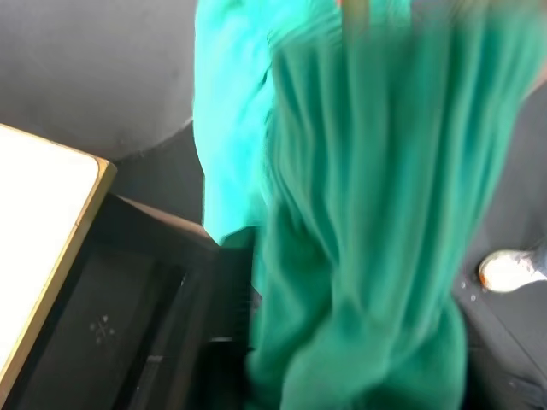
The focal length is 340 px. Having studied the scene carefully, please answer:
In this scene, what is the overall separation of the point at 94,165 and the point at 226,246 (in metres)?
0.241

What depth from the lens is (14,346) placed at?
0.244 meters

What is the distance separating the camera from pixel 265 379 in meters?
0.061

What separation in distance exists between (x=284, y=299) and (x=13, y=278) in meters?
0.264

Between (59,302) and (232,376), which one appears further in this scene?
(59,302)

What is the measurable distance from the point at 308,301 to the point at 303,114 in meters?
0.035

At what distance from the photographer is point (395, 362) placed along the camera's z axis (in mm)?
61

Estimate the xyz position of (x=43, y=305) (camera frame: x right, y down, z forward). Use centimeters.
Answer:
(-17.7, 7.8, 25.9)

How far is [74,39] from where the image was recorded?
854mm

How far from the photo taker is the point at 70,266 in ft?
0.911

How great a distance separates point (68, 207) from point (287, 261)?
25.6 cm

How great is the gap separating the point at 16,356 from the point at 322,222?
0.958ft

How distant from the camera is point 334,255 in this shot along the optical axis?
0.205 ft

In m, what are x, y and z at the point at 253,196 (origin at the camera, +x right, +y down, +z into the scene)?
(-0.005, -0.003, 0.104)

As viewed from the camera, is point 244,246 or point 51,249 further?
point 51,249

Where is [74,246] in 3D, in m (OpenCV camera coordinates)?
(-0.160, 0.034, 0.273)

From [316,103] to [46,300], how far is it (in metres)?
0.286

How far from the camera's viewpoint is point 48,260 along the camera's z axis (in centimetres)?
25.6

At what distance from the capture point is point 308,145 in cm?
6.3

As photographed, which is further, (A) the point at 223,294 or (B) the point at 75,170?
(B) the point at 75,170

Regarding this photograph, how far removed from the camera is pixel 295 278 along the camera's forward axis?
6.5 centimetres
